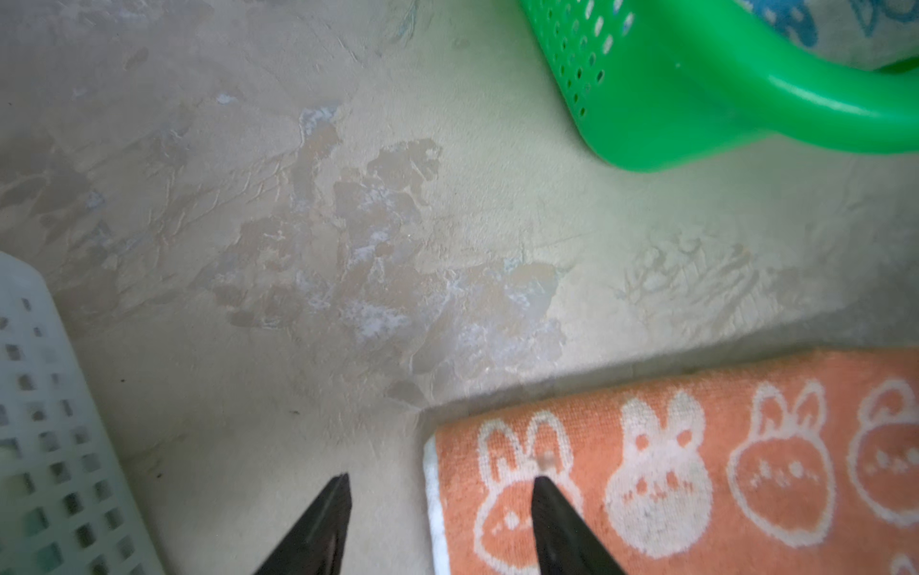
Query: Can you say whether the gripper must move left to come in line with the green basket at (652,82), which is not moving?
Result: no
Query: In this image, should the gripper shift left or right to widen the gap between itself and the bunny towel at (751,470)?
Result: left
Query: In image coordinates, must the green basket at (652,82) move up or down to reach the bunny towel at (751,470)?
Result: down
